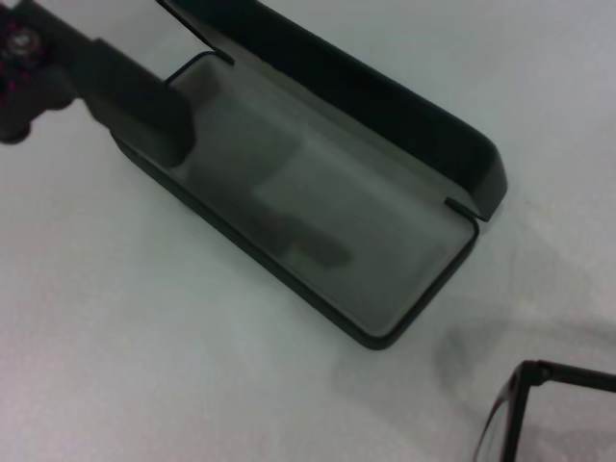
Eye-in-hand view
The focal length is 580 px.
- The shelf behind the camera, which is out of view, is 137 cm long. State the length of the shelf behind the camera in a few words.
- 137 cm
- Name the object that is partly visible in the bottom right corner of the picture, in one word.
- Glasses
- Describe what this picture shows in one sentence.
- A dark, empty case with a grey lining lies open on a pale surface, with a dark gripper part reaching in at the upper left and part of a pair of glasses at the lower right.
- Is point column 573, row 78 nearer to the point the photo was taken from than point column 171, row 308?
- Nope
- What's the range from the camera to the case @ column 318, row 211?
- Around 0.250 m
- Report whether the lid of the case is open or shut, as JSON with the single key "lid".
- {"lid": "open"}
